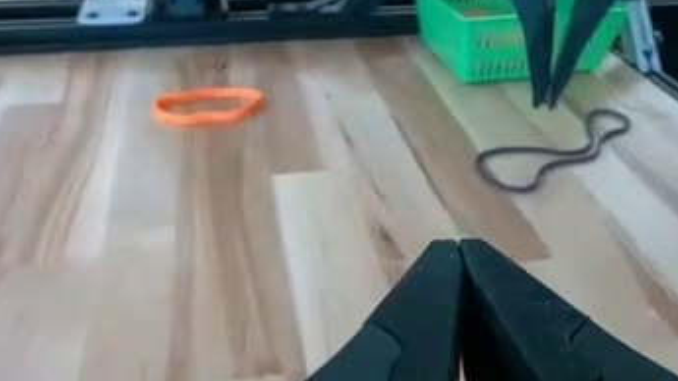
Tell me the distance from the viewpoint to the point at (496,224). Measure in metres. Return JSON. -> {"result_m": 0.341}
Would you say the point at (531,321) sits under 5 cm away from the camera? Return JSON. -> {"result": false}
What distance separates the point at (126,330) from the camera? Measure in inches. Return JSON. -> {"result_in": 11.2}
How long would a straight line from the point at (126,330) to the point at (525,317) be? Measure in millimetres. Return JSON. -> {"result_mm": 242}
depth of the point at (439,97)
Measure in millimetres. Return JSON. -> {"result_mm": 465}
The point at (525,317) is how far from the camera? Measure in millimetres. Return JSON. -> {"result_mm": 74}
